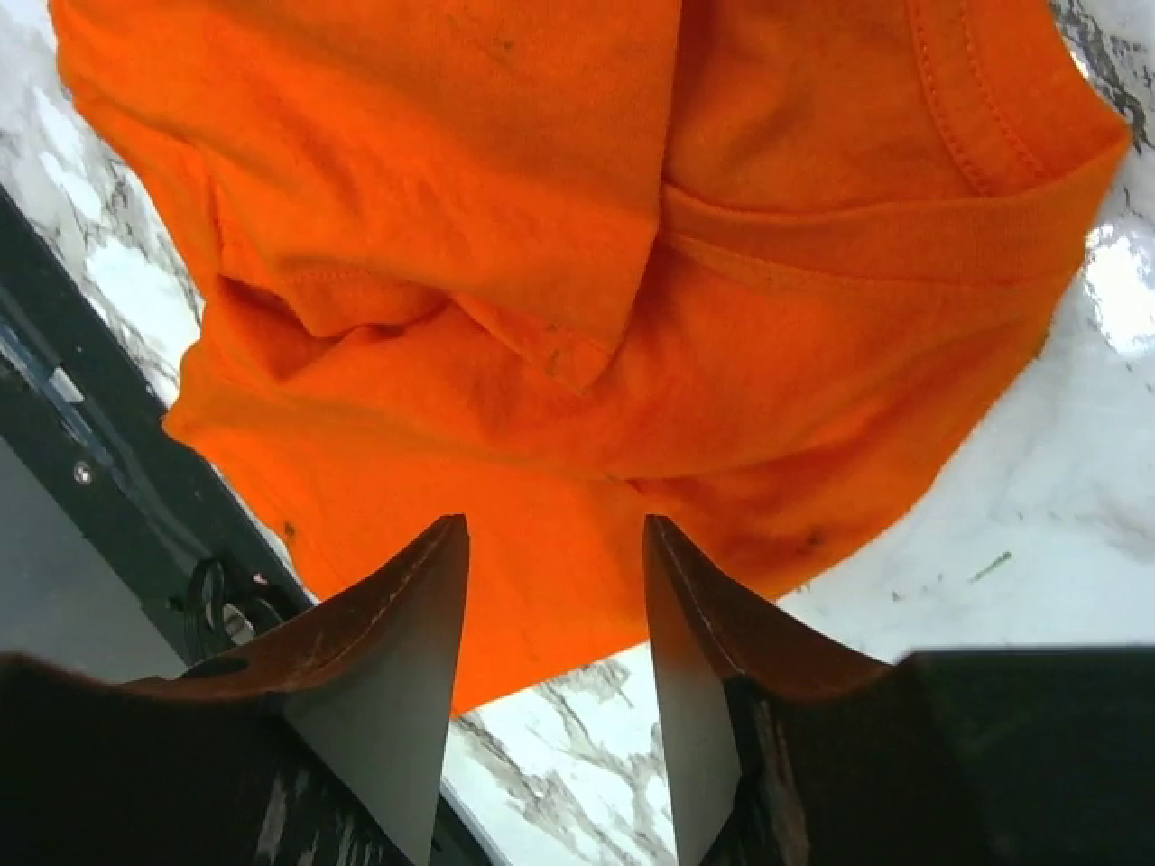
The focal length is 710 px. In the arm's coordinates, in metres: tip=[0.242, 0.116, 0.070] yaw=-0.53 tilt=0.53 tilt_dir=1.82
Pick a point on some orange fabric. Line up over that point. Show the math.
Orange fabric: at (554, 271)
Spot straight below the gripper: (624, 434)
Gap right in the image ≈ -0.012 m
Gap up in the image ≈ 0.045 m
Image right, in the arm's axes = (cos(yaw), sin(yaw)) = (cos(-0.53), sin(-0.53)) = (0.863, -0.506)
Image up, in the arm's axes = (-sin(yaw), cos(yaw)) = (0.506, 0.863)
Move = gap right × image right + gap up × image up = -0.012 × (0.863, -0.506) + 0.045 × (0.506, 0.863) = (0.012, 0.045) m
Target = tip + move = (0.242, 0.116) + (0.012, 0.045) = (0.254, 0.161) m
Distance to move = √(0.012² + 0.045²) = 0.047 m
Already lined up (within 0.02 m)? 0.047 ≥ 0.02, so no
